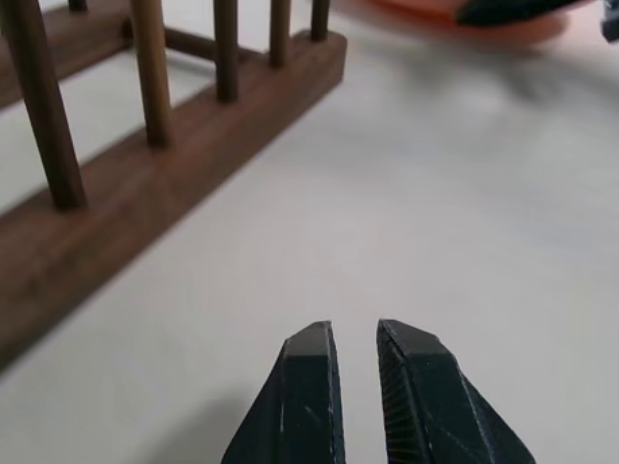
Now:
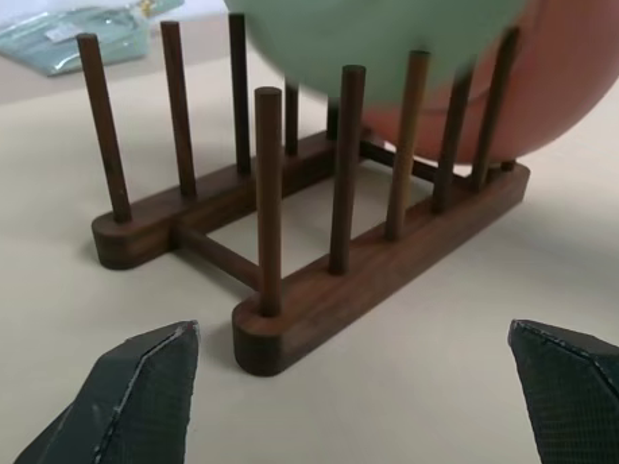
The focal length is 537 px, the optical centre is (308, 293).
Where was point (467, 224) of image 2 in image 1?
[272, 114]
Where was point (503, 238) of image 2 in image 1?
[322, 128]
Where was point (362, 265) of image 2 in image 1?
[109, 191]
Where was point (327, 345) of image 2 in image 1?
[65, 324]
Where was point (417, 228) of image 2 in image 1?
[199, 126]
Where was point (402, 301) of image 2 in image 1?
[185, 235]
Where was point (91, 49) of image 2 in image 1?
out of view
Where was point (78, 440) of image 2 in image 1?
on the gripper
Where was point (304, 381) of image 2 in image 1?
[22, 392]
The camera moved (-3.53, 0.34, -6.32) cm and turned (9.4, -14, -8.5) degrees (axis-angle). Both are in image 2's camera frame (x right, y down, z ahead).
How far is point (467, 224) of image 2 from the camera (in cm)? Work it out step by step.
In image 1: (272, 114)
Lens distortion: small
Corrected for the turn = (272, 114) rotated by (-9.4, 14, 8.5) degrees = (423, 212)
Parallax in x = 423 - 467 = -44 px
Pixels from centre = 423 - 308 = 115 px
Depth = (focal length * move right - pixels from centre * move ahead) / parallax = (537 * (-3.53) - 115 * (-6.32)) / (-44) = (-1895.61 - (-726.8)) / (-44) = -1168.81 / (-44) = 26.6 cm
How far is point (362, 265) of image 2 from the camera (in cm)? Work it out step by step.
In image 1: (109, 191)
Lens distortion: small
Corrected for the turn = (109, 191) rotated by (-9.4, 14, 8.5) degrees = (260, 267)
Parallax in x = 260 - 362 = -102 px
Pixels from centre = 260 - 308 = -48 px
Depth = (focal length * move right - pixels from centre * move ahead) / parallax = (537 * (-3.53) - (-48) * (-6.32)) / (-102) = (-1895.61 - 303.36) / (-102) = -2198.97 / (-102) = 21.6 cm
